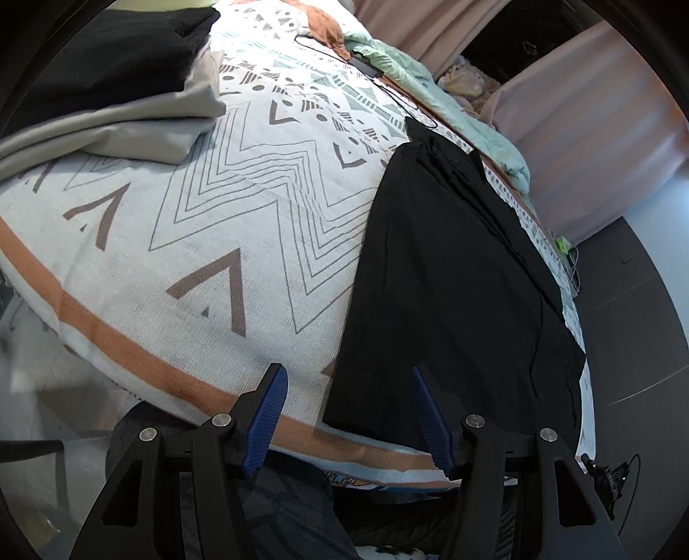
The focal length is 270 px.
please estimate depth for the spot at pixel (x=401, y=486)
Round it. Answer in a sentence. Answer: The distance from the camera to the spot at pixel (x=401, y=486) is 14cm.
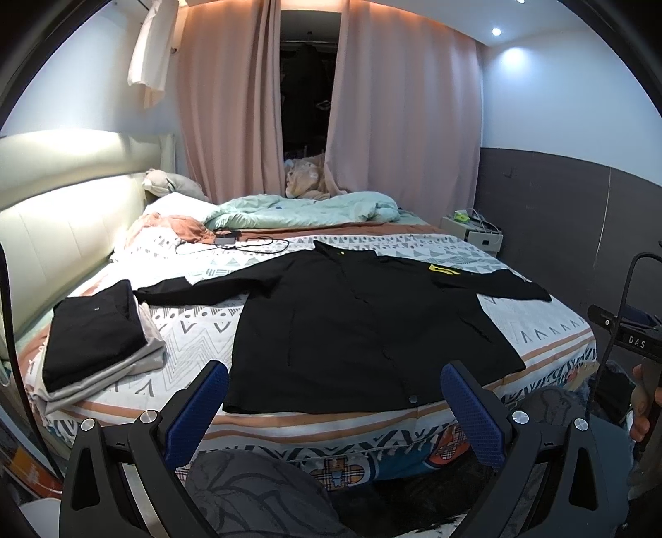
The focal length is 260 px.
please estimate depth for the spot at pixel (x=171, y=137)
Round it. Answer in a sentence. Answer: The distance from the camera to the spot at pixel (x=171, y=137) is 142cm.
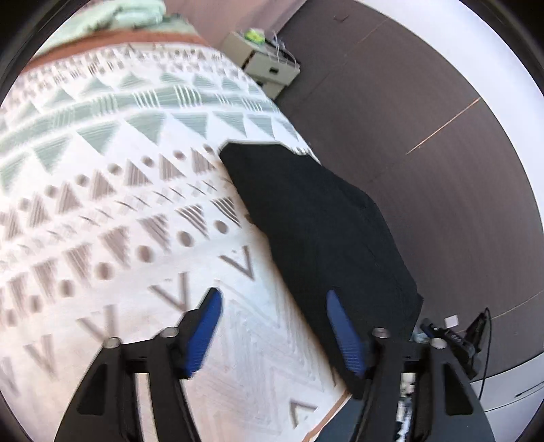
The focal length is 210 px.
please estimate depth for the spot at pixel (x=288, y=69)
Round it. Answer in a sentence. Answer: The distance from the camera to the spot at pixel (x=288, y=69) is 108cm.
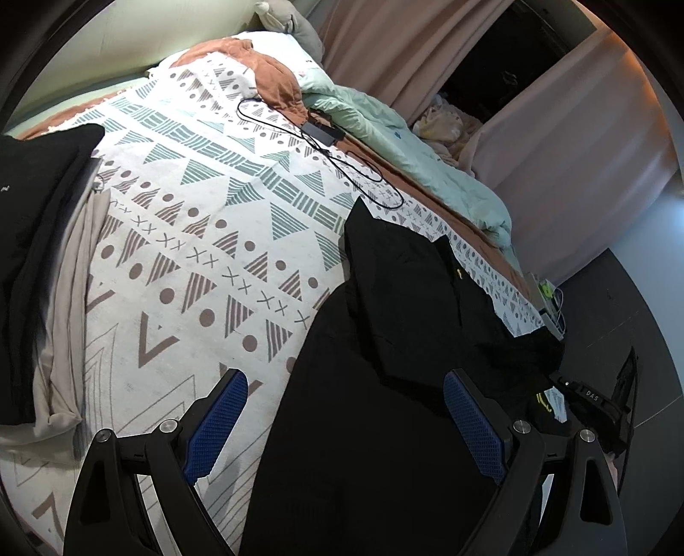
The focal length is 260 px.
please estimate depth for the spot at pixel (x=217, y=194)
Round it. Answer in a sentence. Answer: The distance from the camera to the spot at pixel (x=217, y=194) is 32cm.
